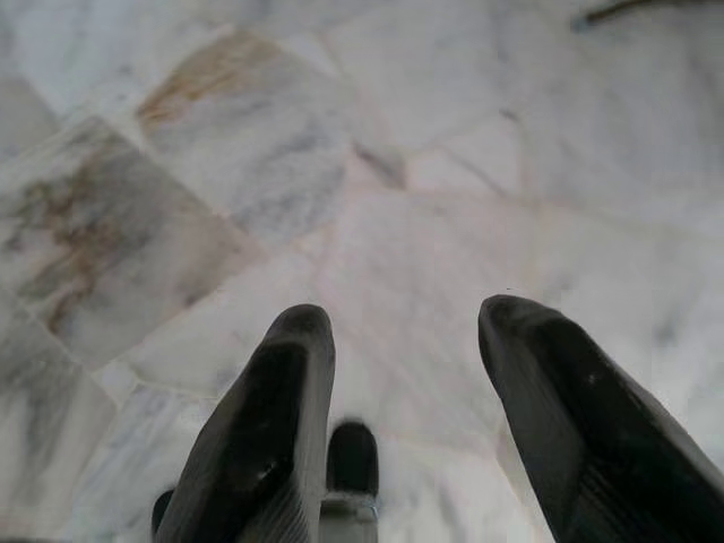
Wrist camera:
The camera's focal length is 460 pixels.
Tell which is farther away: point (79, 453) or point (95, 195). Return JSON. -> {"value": "point (95, 195)"}
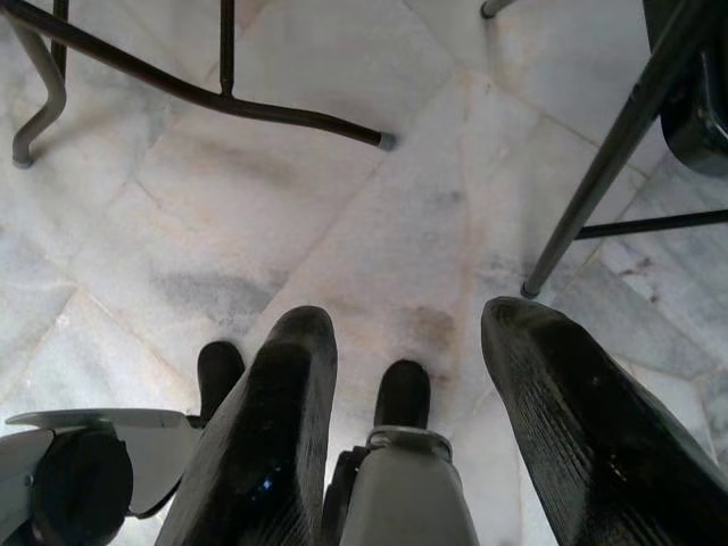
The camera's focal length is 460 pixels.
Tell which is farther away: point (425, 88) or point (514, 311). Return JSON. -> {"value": "point (425, 88)"}
